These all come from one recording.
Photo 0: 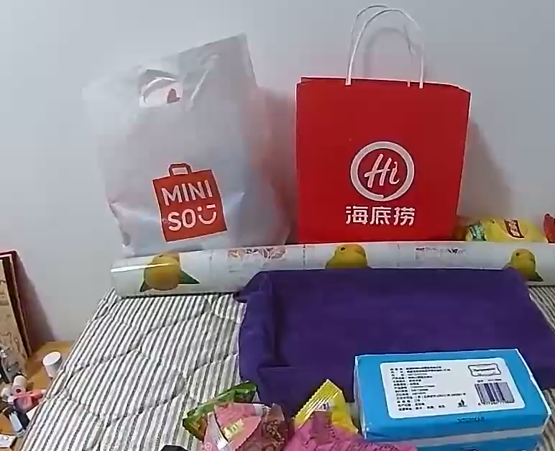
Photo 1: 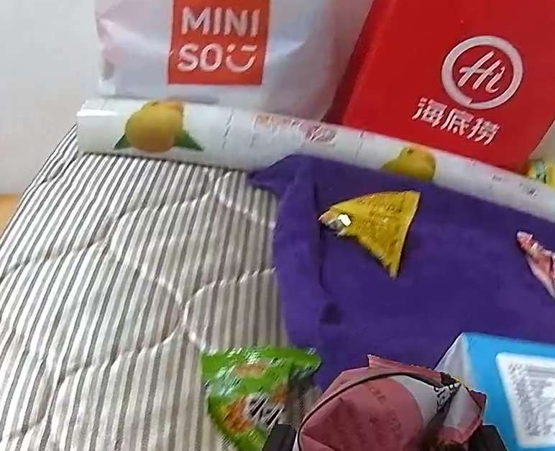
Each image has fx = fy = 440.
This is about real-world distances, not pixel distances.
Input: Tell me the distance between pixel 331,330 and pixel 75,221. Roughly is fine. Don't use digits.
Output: Two hundred thirty-five millimetres
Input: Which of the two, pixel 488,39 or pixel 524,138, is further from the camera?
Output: Pixel 524,138
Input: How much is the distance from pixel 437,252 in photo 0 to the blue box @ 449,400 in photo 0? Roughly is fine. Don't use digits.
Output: Two hundred eighty-eight millimetres
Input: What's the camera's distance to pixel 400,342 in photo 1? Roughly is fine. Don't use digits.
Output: Two hundred sixty-four millimetres
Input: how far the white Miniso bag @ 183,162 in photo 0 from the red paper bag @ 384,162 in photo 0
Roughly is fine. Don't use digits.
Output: Two hundred sixty-one millimetres
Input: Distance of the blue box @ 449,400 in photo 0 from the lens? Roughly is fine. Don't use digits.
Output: Three hundred six millimetres
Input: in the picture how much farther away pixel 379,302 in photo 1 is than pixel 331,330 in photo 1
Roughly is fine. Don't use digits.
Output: Seventy-six millimetres
